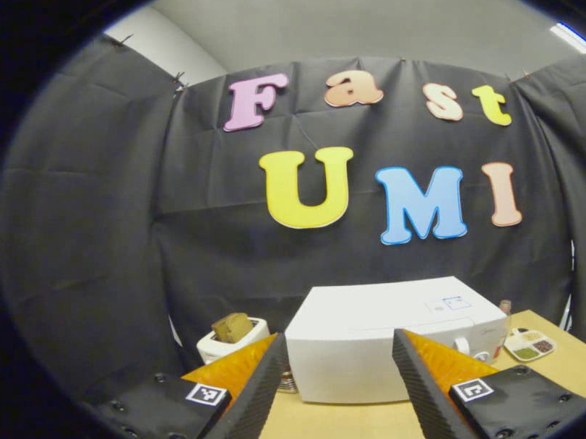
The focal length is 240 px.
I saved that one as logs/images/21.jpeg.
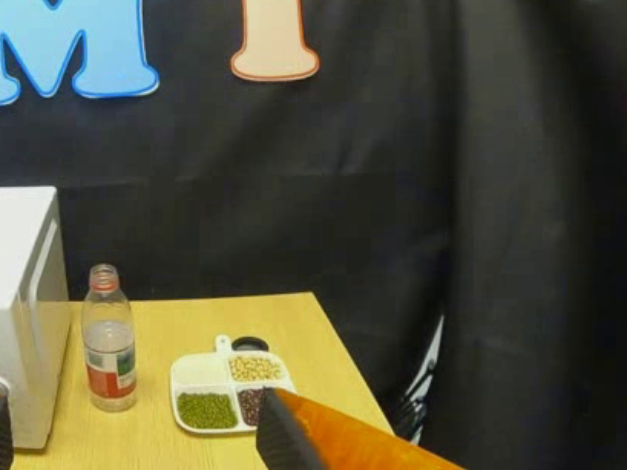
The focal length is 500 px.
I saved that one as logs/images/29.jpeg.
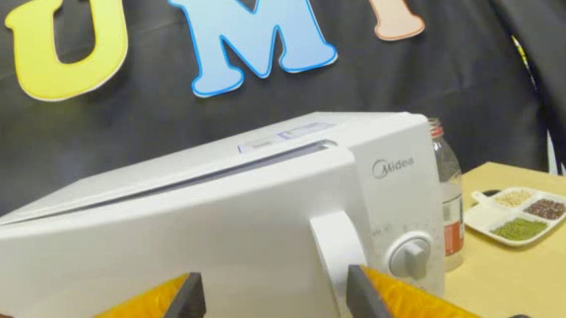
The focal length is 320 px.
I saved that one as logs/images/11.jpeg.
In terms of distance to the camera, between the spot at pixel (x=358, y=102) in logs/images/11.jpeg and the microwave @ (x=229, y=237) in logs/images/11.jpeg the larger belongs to the spot at pixel (x=358, y=102) in logs/images/11.jpeg.
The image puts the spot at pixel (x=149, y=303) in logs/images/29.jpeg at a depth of 76.3 cm.
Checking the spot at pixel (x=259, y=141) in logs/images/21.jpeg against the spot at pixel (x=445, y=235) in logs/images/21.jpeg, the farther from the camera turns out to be the spot at pixel (x=259, y=141) in logs/images/21.jpeg.
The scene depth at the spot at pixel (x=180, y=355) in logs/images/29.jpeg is 65.7 cm.
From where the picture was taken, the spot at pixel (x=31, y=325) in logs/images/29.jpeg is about 40.2 cm away.
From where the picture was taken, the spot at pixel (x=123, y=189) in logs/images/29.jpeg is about 78.0 cm away.
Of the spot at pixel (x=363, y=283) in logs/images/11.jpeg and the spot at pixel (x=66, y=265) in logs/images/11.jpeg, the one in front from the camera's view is the spot at pixel (x=363, y=283) in logs/images/11.jpeg.
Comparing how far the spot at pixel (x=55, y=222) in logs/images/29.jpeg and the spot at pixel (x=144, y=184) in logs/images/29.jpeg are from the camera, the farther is the spot at pixel (x=144, y=184) in logs/images/29.jpeg.
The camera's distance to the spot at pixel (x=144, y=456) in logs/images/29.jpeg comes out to 47.4 cm.
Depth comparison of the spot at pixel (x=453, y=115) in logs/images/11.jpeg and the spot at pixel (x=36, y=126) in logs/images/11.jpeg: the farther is the spot at pixel (x=453, y=115) in logs/images/11.jpeg.
